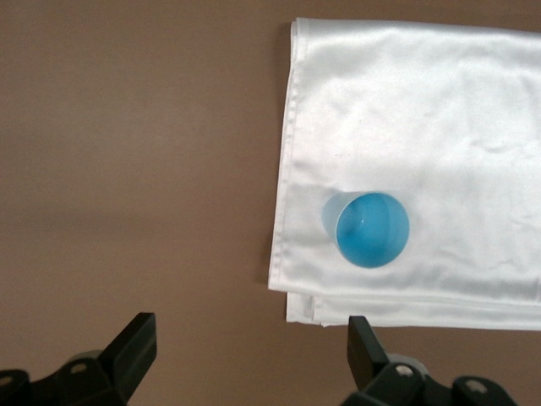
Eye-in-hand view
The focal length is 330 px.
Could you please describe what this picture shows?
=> A small cup that looks blue inside rests on a folded white satiny cloth on a brown surface, with two black gripper fingers at the bottom of the view.
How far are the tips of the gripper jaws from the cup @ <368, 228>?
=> 25.9 centimeters
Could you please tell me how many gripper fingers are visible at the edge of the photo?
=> There are two gripper fingers visible.
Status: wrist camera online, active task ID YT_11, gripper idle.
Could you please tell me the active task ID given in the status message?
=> YT_11
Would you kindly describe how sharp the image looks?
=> Slightly soft and grainy.
